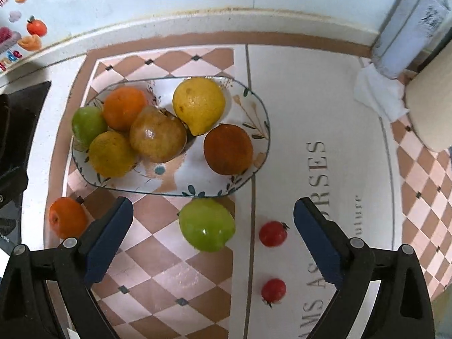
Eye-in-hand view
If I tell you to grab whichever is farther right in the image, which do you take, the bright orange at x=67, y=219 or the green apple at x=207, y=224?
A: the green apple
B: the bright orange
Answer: A
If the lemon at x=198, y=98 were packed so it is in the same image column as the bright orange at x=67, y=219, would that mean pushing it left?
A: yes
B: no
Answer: A
